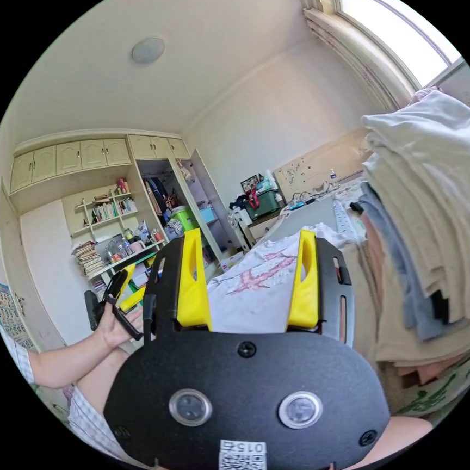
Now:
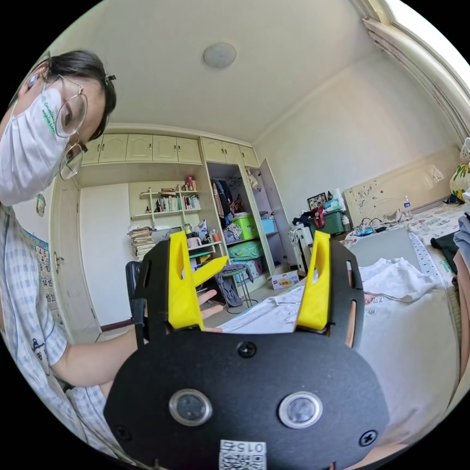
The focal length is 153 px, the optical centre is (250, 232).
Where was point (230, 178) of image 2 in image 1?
[162, 174]
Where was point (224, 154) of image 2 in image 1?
[154, 149]
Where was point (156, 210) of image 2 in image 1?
[94, 221]
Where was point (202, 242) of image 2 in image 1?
[145, 244]
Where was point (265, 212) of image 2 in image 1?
[202, 202]
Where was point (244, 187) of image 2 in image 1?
[177, 180]
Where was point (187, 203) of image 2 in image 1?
[123, 207]
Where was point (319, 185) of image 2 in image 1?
[249, 169]
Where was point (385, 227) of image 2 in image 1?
[315, 198]
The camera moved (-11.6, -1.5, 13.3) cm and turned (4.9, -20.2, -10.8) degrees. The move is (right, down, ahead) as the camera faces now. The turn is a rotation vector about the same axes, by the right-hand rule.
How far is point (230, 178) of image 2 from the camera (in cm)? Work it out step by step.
Same point in image 1: (162, 174)
Lens distortion: too large to triangulate
Depth ≈ 444.6 cm
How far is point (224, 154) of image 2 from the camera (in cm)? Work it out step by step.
Same point in image 1: (154, 149)
Lens distortion: too large to triangulate
Depth ≈ 388.8 cm
